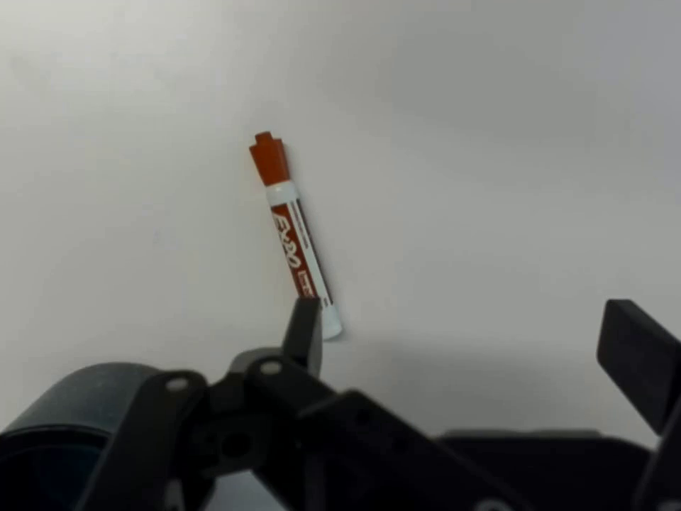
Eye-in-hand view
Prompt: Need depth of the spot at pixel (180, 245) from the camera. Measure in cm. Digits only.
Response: 29.4

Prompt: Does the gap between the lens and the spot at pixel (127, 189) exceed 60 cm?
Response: No

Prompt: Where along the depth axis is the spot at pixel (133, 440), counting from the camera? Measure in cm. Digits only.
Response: 9.3

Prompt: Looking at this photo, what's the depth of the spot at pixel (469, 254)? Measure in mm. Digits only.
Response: 318

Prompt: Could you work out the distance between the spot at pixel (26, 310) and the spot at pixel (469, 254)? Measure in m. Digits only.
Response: 0.252

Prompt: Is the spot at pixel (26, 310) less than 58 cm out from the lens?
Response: Yes

